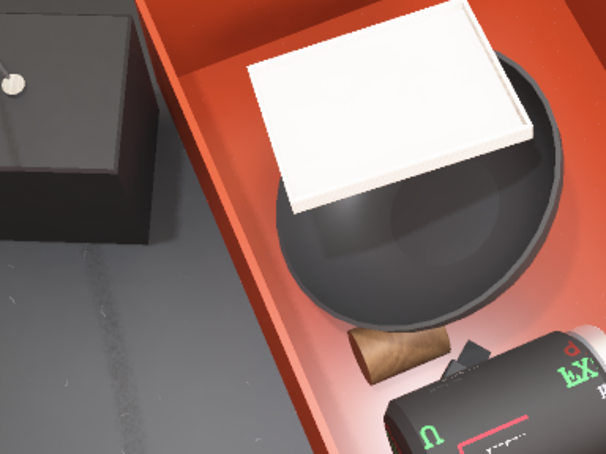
<question>How far is the cylinder at (x=395, y=350) from me, looking through this camera in inches? Number only.</question>
<answer>24.6</answer>
<question>What is the Euclidean distance between the cylinder at (x=395, y=350) and the tray at (x=385, y=104) in inches? Number only.</question>
<answer>5.9</answer>
<question>Report the depth value at the jar at (x=515, y=424). Answer in inches. Number only.</question>
<answer>21.9</answer>
